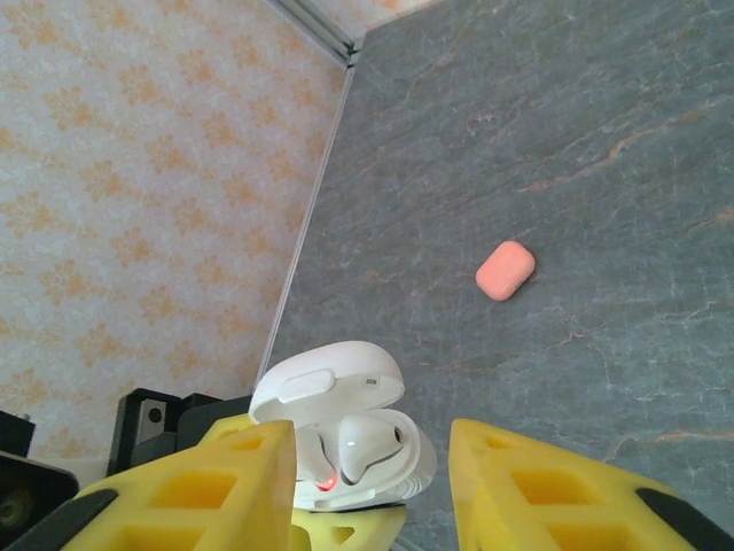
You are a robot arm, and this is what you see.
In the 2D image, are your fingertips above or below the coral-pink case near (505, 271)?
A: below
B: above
A: below
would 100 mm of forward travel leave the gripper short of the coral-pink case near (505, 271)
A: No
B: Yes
B: Yes
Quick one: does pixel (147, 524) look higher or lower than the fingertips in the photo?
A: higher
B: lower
B: lower
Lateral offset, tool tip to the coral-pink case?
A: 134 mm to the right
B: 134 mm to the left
A: 134 mm to the right
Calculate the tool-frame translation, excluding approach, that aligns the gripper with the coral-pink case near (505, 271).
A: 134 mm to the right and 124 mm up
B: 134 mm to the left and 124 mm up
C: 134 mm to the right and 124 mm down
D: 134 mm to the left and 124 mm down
C: 134 mm to the right and 124 mm down
